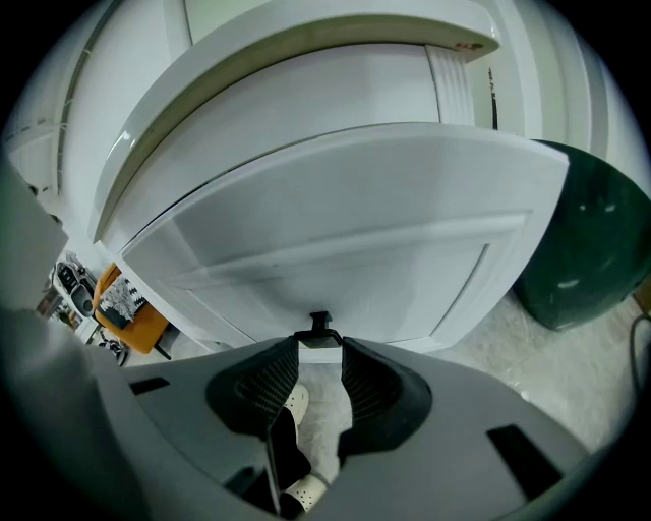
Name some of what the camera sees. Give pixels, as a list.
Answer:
- dark green bin [579,244]
- white drawer [336,234]

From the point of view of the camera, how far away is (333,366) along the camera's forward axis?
508 mm

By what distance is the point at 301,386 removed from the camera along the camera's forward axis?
18.11 inches

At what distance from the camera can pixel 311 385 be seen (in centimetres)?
47.8
